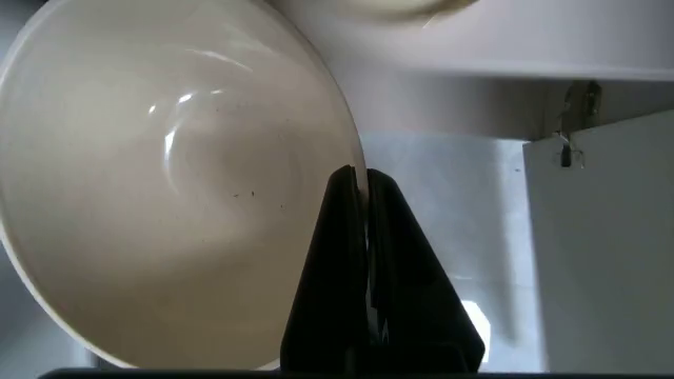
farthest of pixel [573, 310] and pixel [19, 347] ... pixel [19, 347]
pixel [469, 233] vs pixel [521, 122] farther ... pixel [469, 233]
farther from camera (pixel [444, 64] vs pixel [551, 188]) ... pixel [444, 64]
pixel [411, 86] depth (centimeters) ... 51.1
